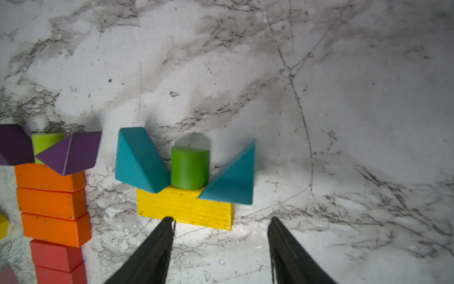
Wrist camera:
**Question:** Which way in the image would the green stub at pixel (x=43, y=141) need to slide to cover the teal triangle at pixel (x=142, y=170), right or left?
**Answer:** Right.

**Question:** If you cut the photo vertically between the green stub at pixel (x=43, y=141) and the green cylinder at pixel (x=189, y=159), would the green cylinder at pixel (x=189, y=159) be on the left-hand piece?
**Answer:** No.

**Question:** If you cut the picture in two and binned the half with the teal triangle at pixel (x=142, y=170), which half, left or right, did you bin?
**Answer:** Left.

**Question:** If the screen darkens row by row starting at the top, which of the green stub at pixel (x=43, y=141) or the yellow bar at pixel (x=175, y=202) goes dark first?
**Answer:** The green stub.

